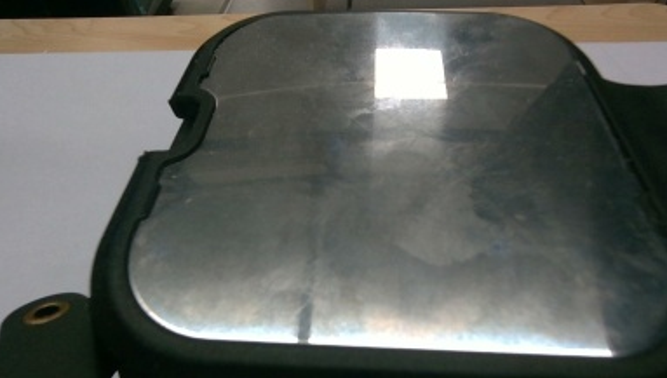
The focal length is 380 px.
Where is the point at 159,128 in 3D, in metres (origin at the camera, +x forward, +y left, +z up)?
(0.195, 0.089, 0.031)

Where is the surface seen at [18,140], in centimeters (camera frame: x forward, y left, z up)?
(19.6, 16.1, 2.5)

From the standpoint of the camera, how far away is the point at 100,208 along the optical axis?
16.4cm

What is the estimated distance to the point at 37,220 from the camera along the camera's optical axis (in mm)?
162

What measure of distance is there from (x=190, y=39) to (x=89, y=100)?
0.10 m

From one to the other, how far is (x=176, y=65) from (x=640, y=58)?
0.26 m

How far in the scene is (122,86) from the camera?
0.723 feet

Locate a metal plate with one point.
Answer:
[408,189]

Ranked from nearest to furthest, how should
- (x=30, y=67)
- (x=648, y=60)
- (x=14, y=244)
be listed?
(x=14, y=244)
(x=648, y=60)
(x=30, y=67)

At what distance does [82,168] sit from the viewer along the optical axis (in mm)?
180

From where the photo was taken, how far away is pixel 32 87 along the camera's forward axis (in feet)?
0.74

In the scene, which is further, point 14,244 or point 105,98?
point 105,98

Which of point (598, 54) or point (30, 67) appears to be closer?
point (598, 54)

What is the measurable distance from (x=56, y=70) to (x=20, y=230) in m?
0.12

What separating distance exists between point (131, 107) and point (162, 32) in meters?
0.12

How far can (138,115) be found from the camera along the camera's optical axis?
7.98 inches

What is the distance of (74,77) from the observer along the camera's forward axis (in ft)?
0.75

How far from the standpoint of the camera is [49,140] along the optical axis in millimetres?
194
